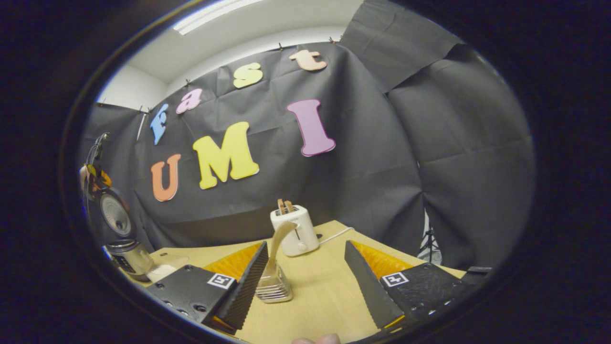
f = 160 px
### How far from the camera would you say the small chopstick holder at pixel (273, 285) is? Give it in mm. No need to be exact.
233 millimeters, roughly.

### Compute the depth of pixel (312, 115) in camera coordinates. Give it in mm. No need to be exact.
It's about 678 millimeters away.

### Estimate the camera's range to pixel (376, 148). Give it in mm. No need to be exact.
The camera is 658 millimeters from pixel (376, 148).

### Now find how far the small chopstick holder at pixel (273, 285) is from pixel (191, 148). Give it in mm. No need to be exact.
About 886 millimeters apart.

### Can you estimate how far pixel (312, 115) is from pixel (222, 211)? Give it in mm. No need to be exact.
Just about 682 millimeters.

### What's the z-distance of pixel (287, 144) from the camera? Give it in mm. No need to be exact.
680 millimeters.

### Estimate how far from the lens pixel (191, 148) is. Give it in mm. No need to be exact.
Roughly 716 millimeters.

